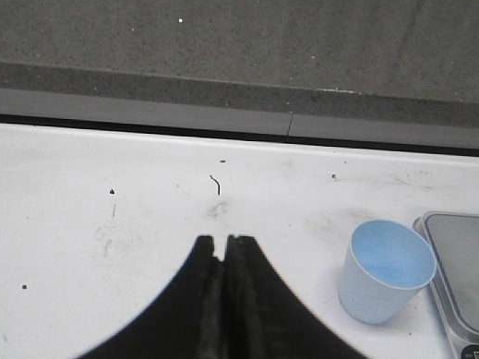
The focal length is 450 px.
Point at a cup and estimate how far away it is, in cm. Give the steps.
Position in the image: (390, 263)
Edge pixels: (370, 323), (403, 225)
Size in the image = √((403 - 370)² + (323 - 225)²) = 103 px
Actual size ≈ 9.9 cm
Depth = focal length × actual size / size in the image = 450 × 9.9 / 103 = 43.3 cm
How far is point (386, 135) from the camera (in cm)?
63.2
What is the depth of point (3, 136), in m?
0.591
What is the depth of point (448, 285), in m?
0.441
